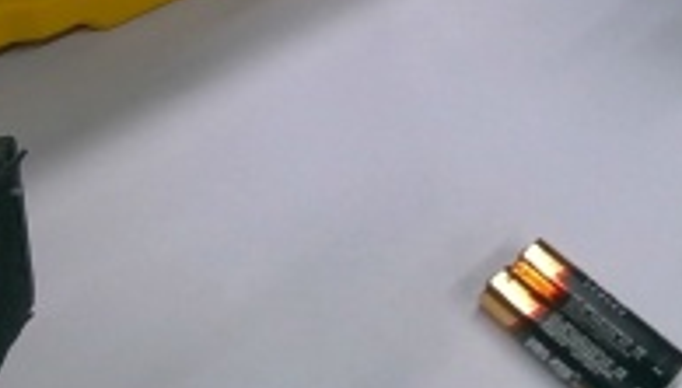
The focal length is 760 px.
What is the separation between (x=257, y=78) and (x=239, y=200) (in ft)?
0.179

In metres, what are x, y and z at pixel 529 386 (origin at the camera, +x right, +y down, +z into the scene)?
(0.049, 0.050, 0.207)

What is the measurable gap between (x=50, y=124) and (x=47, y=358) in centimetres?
8.1

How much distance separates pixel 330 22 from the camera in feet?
0.948

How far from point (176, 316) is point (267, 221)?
0.040 metres

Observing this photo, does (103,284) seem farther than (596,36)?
No

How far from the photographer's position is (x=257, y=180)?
9.30 inches

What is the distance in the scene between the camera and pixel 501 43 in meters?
0.295

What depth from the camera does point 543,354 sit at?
0.208 m

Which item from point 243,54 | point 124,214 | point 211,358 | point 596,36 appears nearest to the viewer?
point 211,358

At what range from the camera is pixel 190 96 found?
0.255 metres

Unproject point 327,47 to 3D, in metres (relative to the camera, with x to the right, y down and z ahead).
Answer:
(-0.006, -0.055, 0.280)

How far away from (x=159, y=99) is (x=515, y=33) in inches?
5.63

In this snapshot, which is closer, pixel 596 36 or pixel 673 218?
pixel 673 218

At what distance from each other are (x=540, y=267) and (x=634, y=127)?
0.086 meters

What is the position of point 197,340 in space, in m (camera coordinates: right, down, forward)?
(-0.038, 0.038, 0.201)

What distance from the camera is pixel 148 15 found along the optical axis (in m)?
0.276

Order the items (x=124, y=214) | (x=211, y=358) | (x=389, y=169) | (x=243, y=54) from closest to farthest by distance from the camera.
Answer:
(x=211, y=358)
(x=124, y=214)
(x=389, y=169)
(x=243, y=54)

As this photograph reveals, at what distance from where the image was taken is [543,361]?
8.35 inches

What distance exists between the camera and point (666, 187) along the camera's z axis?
26.0cm

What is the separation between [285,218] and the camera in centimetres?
22.9

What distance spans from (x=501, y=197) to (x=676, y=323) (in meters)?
0.061

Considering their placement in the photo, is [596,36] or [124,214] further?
[596,36]
